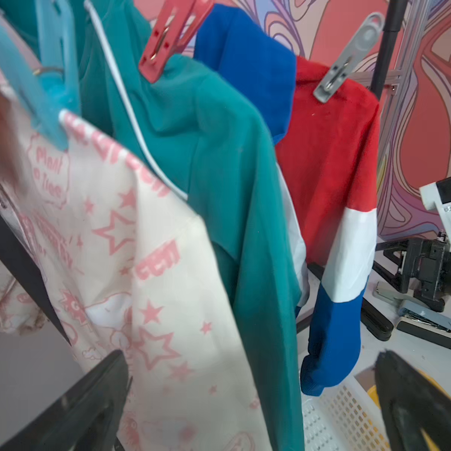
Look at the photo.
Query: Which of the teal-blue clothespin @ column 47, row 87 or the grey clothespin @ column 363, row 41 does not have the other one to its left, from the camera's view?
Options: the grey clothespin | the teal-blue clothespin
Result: the teal-blue clothespin
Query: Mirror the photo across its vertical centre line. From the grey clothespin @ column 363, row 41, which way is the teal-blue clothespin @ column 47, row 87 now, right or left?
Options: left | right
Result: right
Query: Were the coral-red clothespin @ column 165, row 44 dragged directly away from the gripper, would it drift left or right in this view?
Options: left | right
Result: left
